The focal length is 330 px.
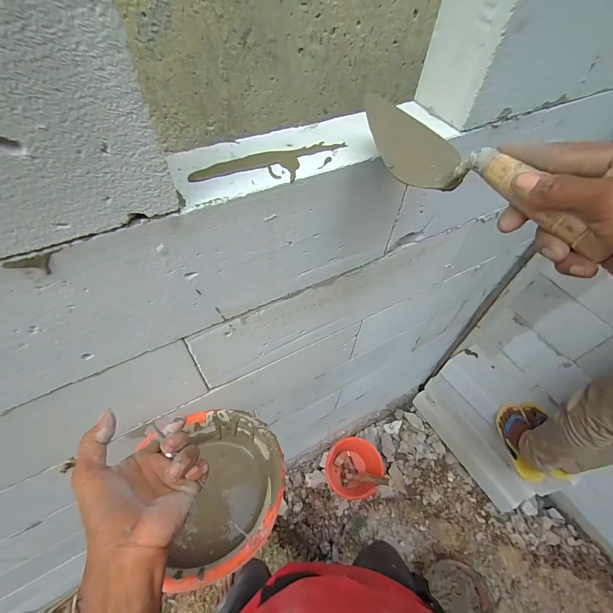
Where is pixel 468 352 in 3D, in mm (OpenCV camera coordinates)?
(753, 217, 1504)

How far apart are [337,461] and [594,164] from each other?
1527mm

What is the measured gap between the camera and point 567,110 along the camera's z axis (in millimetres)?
536

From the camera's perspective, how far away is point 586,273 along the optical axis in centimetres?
24.0

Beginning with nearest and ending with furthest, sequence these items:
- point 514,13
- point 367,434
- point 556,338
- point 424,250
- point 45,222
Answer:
1. point 45,222
2. point 514,13
3. point 424,250
4. point 556,338
5. point 367,434

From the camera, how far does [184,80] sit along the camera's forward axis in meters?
0.498

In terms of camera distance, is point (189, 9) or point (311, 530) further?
point (311, 530)

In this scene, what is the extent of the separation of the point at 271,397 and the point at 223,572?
1.418 feet

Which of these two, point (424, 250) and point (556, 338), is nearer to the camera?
point (424, 250)

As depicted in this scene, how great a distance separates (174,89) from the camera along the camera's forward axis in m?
0.500

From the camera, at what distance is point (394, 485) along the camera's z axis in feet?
4.995

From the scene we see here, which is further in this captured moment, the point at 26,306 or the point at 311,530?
the point at 311,530

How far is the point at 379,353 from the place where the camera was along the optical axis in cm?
101.1

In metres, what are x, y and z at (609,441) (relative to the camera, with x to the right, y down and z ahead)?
(0.792, 0.355, 0.825)

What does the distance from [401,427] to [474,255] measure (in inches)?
46.34

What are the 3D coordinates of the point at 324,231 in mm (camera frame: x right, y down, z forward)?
(25, -101, 451)

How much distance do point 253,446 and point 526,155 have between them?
0.569 m

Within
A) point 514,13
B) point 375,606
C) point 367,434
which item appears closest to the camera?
point 375,606

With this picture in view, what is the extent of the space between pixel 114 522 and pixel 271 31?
64.4 cm

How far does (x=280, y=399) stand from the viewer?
87.2cm

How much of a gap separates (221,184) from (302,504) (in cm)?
150.7

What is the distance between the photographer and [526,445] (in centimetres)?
111.1

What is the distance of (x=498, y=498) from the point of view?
1409 mm
